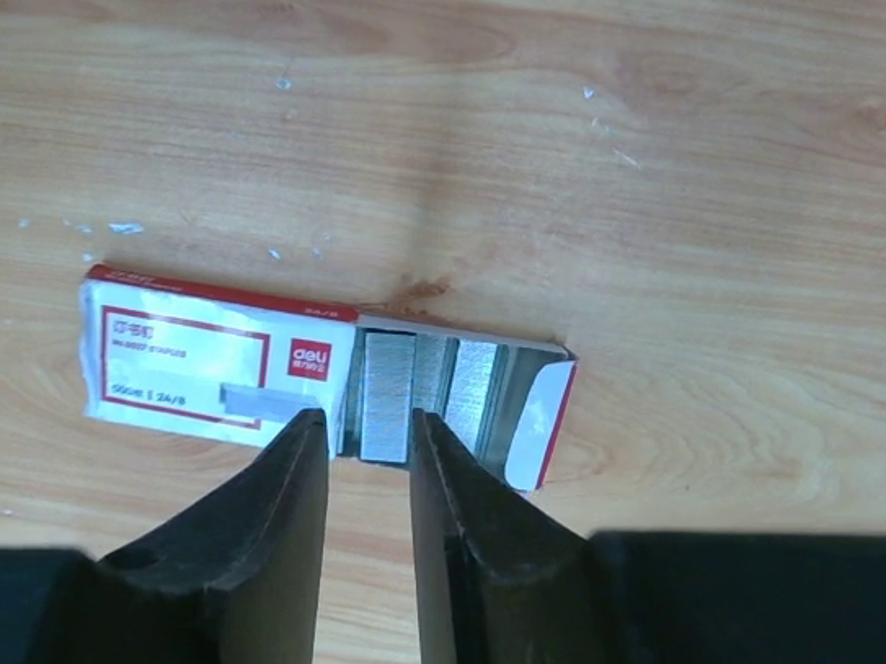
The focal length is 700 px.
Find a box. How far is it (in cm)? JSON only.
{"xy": [209, 358], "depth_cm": 17.5}
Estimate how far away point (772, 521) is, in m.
0.193
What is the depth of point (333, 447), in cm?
18.2
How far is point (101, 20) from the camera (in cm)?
15.9
